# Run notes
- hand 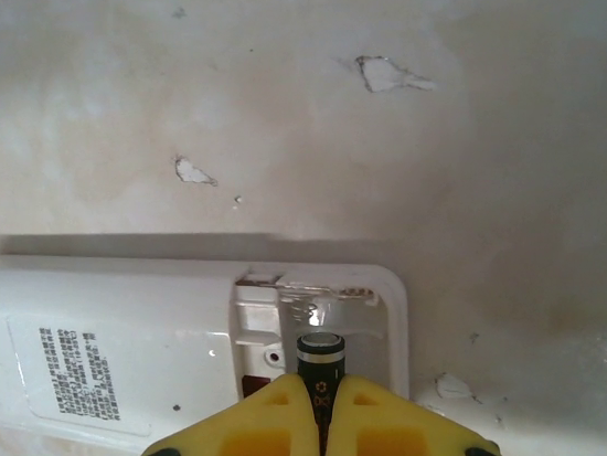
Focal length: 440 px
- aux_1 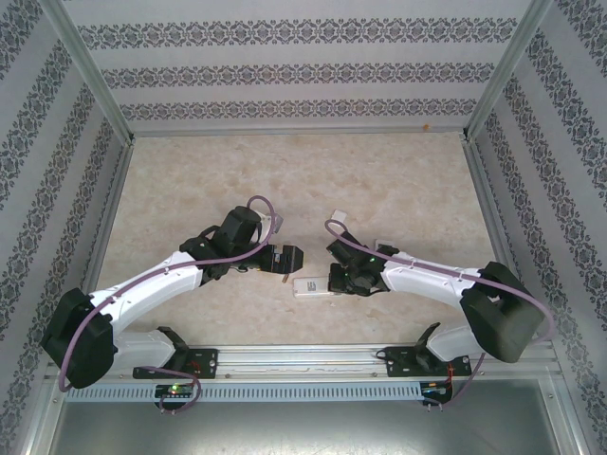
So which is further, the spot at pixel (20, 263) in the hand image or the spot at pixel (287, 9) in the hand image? The spot at pixel (20, 263) in the hand image
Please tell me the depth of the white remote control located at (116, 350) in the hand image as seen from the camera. Approx. 0.107 meters
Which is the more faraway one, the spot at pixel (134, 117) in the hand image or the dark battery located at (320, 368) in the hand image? The spot at pixel (134, 117) in the hand image
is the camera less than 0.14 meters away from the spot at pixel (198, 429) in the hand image Yes
